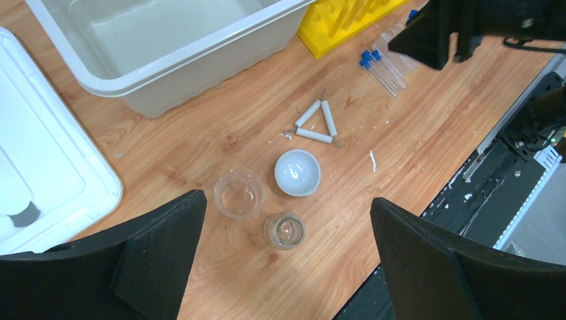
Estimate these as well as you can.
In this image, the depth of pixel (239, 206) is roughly 39 centimetres.
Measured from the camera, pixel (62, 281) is 6 centimetres away.
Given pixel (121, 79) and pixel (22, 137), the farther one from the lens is pixel (22, 137).
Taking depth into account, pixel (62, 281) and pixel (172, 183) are 35 centimetres apart.
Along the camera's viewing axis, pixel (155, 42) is 42 centimetres out.
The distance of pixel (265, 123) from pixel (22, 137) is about 31 centimetres.
